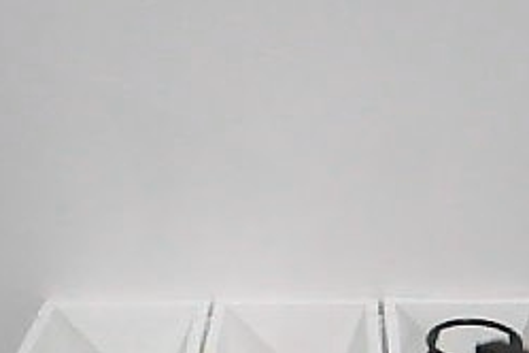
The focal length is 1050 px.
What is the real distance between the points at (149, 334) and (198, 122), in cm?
20.6
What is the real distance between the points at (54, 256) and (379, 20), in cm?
36.3
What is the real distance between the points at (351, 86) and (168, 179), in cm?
18.3
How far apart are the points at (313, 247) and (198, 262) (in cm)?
10.7
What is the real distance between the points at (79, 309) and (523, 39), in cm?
46.9
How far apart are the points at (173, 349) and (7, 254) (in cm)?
17.5
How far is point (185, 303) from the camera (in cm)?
97.9
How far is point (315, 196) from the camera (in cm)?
94.7
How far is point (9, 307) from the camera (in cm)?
98.5
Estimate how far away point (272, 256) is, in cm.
97.2
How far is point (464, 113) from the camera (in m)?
0.920
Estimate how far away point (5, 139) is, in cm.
92.0
